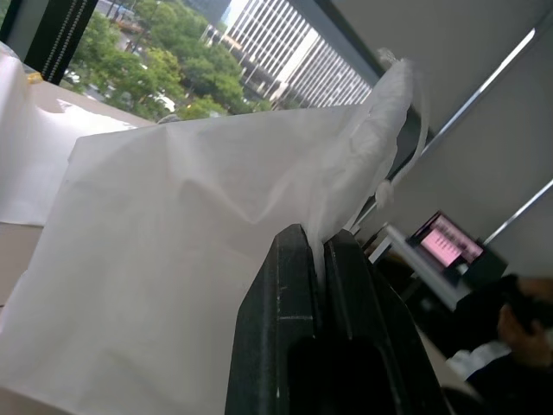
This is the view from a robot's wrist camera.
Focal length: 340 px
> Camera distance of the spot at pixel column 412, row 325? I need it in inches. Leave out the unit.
2.4
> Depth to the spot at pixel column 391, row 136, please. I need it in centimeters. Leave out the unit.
8.8
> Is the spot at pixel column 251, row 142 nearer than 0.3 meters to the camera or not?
Yes
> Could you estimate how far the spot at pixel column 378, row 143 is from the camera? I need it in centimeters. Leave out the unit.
8.5
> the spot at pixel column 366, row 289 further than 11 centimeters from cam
No
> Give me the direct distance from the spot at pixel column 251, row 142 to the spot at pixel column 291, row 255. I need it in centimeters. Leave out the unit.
6.5
